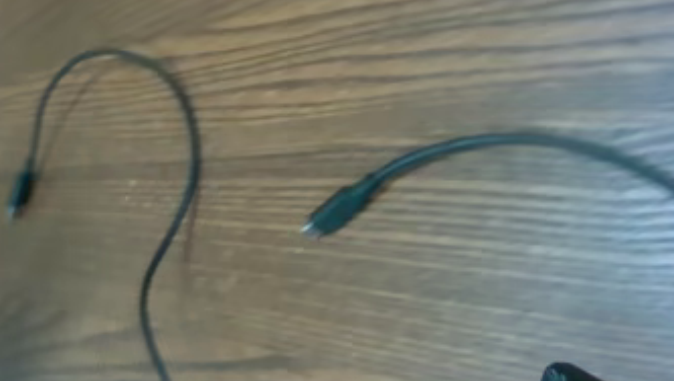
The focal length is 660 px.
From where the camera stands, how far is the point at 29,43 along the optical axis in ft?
1.516

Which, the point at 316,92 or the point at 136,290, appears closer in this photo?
the point at 316,92

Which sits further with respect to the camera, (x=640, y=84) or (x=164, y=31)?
(x=164, y=31)

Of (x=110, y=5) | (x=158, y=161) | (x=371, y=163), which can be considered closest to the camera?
(x=371, y=163)

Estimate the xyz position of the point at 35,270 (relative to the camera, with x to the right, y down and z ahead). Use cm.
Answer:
(-20.5, 5.6, 42.5)

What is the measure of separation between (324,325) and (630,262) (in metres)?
0.119

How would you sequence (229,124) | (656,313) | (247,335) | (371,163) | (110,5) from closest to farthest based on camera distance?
1. (656,313)
2. (371,163)
3. (247,335)
4. (229,124)
5. (110,5)

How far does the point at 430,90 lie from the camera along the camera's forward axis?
0.267 m

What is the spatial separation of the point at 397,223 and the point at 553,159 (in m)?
0.063

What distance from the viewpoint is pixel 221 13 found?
34.1 centimetres

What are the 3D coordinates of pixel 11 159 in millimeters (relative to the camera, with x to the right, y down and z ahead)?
(-244, -23, 461)

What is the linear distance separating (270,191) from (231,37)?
0.283ft

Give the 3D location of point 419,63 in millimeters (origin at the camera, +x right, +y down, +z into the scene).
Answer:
(32, -51, 270)

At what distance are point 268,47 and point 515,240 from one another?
0.488 feet

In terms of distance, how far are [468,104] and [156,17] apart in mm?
205

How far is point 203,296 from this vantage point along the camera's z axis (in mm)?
328

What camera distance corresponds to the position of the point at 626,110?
0.226m

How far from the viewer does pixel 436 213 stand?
0.854 feet

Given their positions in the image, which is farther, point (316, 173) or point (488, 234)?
point (316, 173)

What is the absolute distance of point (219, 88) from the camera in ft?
1.100

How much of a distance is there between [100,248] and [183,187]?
0.081 meters

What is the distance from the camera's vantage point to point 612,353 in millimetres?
223

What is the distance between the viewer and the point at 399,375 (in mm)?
263
